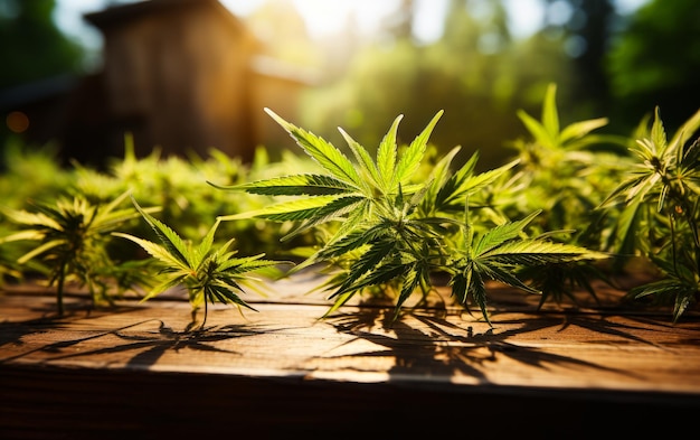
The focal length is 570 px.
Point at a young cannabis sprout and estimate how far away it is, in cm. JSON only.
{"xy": [399, 220], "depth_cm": 32.7}
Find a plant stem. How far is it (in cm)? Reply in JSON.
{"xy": [60, 289], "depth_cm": 40.3}
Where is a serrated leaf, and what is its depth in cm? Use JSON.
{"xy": [321, 151], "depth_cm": 31.4}
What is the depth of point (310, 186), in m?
0.314
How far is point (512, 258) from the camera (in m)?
0.318
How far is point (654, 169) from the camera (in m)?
0.357
